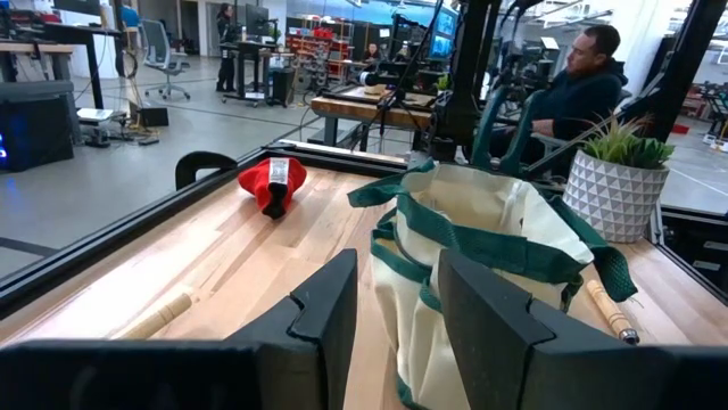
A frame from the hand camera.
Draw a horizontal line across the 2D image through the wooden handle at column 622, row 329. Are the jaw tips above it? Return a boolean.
True.
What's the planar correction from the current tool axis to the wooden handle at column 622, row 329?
25.1 centimetres right and 18.8 centimetres down in the gripper frame.
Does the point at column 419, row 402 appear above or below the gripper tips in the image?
The point at column 419, row 402 appears below the gripper tips in the image.
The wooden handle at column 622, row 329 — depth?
37.3 centimetres.
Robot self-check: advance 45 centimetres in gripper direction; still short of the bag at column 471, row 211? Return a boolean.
false
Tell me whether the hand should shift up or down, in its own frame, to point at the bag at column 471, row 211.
To aim directly at the bag at column 471, row 211, the end effector must shift, in its own frame, down.
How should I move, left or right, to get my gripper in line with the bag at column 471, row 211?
It's right for the bag at column 471, row 211.
